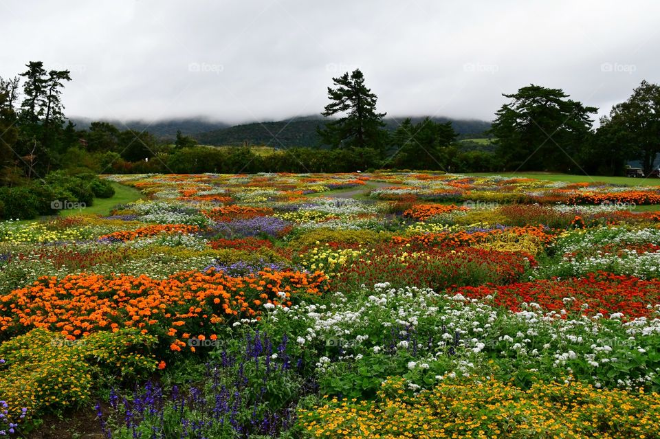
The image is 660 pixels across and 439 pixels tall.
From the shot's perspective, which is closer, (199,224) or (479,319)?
(479,319)

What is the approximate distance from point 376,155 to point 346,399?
183ft

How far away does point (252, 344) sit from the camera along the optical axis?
5.82 metres

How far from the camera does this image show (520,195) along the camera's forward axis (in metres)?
22.8

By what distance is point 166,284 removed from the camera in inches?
304

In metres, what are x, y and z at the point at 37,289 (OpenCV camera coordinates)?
(-5.03, 1.21, 7.67)

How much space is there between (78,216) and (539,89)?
193 feet

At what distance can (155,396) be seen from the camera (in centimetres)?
498

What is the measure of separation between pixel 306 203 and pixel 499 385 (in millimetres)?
18940

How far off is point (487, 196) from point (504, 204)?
6.56 ft

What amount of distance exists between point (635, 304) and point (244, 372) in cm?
638

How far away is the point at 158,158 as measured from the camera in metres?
61.1

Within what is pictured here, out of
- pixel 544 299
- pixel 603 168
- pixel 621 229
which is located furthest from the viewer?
pixel 603 168

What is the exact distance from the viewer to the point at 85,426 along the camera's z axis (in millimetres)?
4875

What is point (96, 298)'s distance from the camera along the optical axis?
7.25 m

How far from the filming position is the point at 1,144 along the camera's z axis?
24250 mm

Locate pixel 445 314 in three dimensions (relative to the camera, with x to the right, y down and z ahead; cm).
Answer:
(176, 145, 681)

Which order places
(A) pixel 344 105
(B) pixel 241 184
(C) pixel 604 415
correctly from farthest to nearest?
(A) pixel 344 105, (B) pixel 241 184, (C) pixel 604 415

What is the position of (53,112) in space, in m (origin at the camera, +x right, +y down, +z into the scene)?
(-36.17, -14.05, 58.41)

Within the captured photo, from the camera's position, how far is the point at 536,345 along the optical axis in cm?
575

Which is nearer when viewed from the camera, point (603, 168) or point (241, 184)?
point (241, 184)

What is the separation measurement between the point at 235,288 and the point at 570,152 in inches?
2439

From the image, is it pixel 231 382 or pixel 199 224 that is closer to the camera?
pixel 231 382
